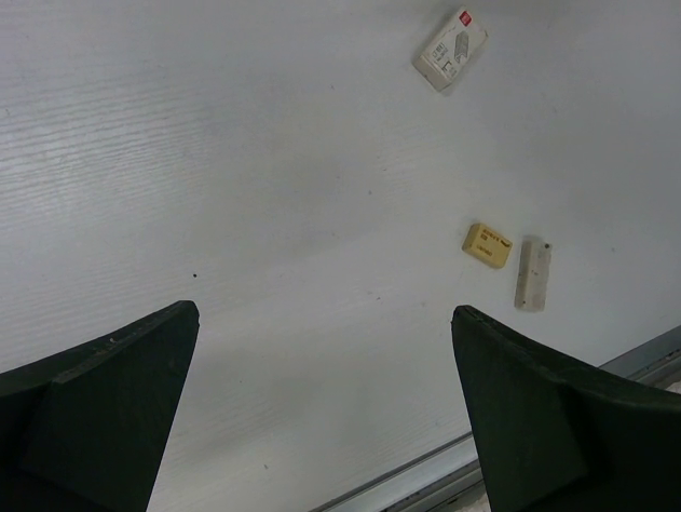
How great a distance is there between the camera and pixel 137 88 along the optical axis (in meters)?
0.24

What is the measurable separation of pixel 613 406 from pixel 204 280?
0.752 ft

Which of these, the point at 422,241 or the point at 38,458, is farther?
the point at 422,241

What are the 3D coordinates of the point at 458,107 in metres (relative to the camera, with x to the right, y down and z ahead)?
(0.088, -0.111, 0.316)

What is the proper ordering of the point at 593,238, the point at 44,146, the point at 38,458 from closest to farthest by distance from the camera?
the point at 38,458 → the point at 44,146 → the point at 593,238

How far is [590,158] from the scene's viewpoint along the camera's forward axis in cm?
35.8

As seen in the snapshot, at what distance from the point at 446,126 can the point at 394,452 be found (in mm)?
238

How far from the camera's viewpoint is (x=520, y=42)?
336 millimetres

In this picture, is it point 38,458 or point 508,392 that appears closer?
point 38,458

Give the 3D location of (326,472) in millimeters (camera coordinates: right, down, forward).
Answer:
(-9, 145, 279)

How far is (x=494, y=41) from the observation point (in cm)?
32.8

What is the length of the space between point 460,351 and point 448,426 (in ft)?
0.66

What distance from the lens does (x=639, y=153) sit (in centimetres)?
37.7

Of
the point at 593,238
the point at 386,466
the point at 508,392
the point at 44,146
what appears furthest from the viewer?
the point at 593,238

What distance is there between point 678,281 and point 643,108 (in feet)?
0.53

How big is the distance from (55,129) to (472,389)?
24.9cm

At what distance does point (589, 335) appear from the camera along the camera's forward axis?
1.168 feet

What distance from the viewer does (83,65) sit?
9.28 inches

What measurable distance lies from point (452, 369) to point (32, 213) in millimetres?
286

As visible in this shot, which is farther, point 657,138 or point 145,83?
point 657,138

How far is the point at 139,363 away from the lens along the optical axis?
10.7cm

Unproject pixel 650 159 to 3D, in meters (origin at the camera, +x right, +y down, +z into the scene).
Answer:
(0.281, -0.088, 0.381)

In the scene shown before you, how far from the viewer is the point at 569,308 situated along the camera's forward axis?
1.144 ft
